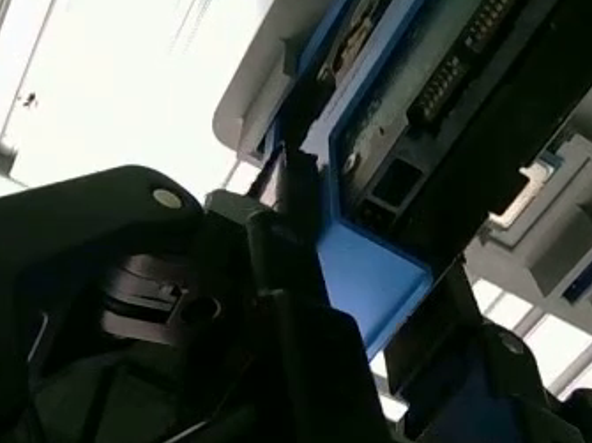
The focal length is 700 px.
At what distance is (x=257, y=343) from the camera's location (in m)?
0.093

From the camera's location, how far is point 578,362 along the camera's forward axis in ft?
1.111

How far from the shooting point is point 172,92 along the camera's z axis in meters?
0.274

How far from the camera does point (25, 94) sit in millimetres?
275

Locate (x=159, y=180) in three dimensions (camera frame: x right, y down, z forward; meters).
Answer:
(-0.022, -0.007, 0.115)

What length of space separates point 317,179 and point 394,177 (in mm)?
26

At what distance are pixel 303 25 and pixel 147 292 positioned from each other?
0.169 metres

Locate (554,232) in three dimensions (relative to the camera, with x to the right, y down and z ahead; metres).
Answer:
(0.108, 0.005, 0.291)

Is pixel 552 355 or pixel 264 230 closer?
pixel 264 230

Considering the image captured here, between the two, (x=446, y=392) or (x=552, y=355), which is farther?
(x=552, y=355)

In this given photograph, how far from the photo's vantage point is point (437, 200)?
122 millimetres

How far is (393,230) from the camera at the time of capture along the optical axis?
0.126 m

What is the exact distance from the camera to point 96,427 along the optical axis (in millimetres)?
1391

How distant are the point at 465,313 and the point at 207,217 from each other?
52mm

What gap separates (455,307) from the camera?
0.132 m

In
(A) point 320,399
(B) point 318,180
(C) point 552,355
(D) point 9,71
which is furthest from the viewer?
(C) point 552,355

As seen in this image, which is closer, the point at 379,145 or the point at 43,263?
the point at 43,263

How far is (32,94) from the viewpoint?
10.84 inches

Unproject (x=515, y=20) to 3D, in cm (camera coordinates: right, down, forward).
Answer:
(3.4, -3.2, 11.1)

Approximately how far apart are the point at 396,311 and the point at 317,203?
0.025 meters

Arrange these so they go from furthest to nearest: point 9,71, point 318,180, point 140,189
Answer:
point 9,71, point 318,180, point 140,189

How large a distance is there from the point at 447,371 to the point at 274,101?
0.454 feet

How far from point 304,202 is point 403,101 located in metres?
0.027
